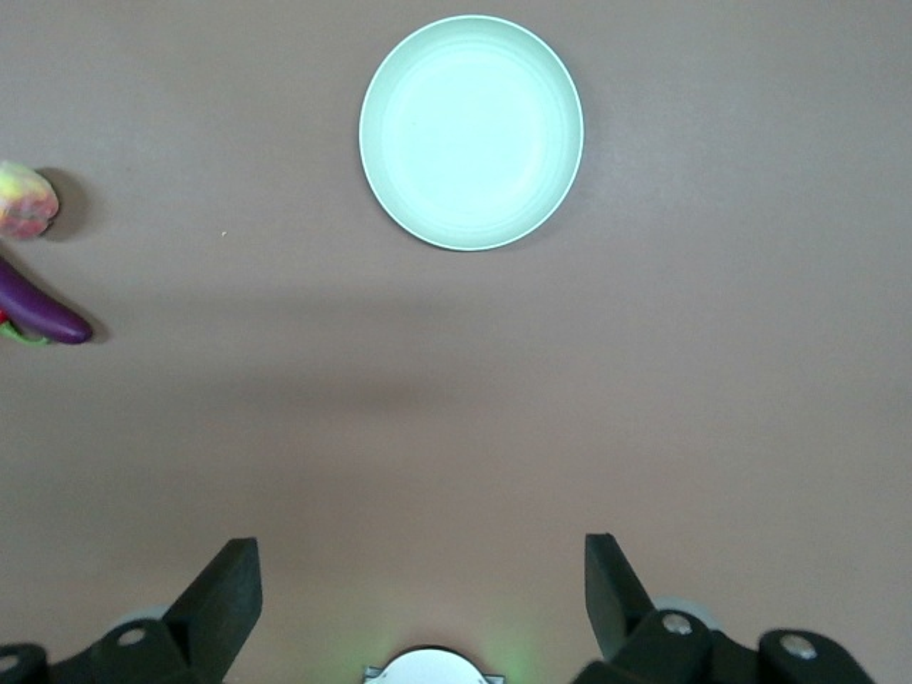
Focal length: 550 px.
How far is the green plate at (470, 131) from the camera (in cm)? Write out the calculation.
True size ≈ 22.6 cm
Edges: (359, 133), (583, 133)
Size in pixels = 583 − 359 = 224 px
Distance from the camera = focal length × true size ÷ size in pixels = 550 × 22.6 ÷ 224 = 55.5 cm
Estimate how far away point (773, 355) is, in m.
0.611
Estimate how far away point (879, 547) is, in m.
0.656
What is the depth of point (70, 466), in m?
0.679
